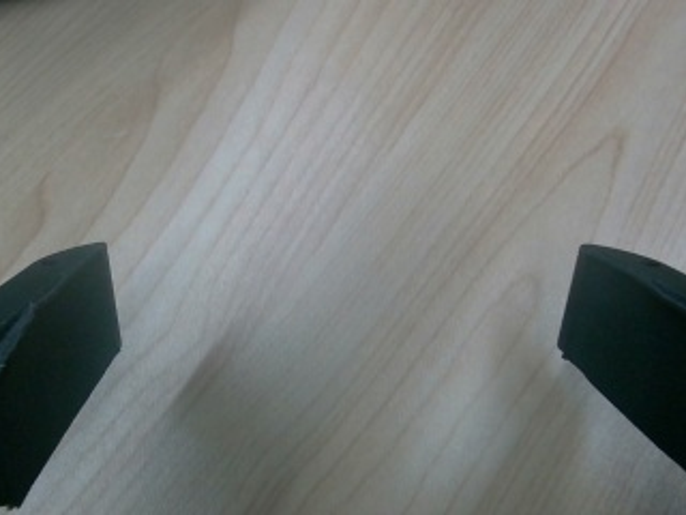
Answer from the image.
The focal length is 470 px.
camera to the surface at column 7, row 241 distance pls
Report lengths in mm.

149

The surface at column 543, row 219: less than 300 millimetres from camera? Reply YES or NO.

YES

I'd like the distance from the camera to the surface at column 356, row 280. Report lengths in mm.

142

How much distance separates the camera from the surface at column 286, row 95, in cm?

16.5

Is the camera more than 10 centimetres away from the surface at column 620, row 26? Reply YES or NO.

YES

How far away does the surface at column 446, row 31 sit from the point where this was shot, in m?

0.174

